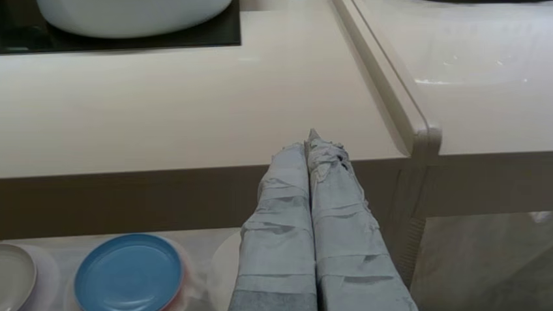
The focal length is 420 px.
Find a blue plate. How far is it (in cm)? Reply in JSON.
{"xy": [130, 274], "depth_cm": 78.9}
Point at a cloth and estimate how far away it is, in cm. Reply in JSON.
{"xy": [538, 271], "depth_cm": 74.0}
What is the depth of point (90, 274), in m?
0.778
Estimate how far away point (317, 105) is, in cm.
47.8
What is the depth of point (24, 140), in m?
0.431
